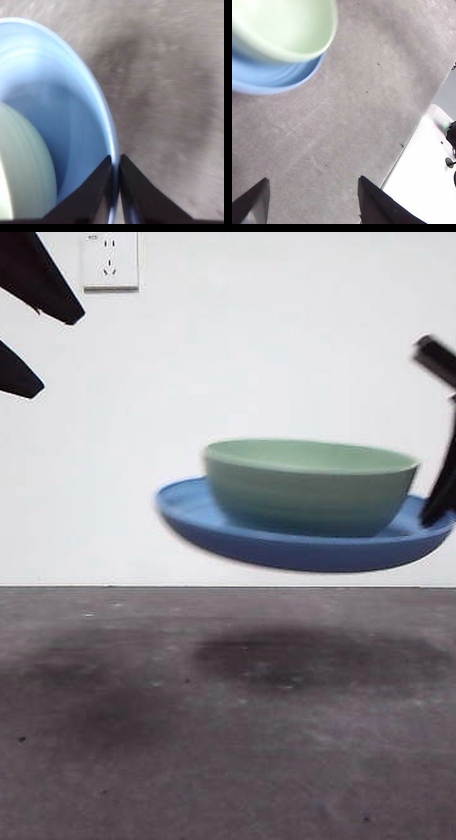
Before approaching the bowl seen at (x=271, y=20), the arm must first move 5.8 centimetres left and 8.1 centimetres up.
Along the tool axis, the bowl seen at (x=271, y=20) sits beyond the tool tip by 25.6 centimetres.
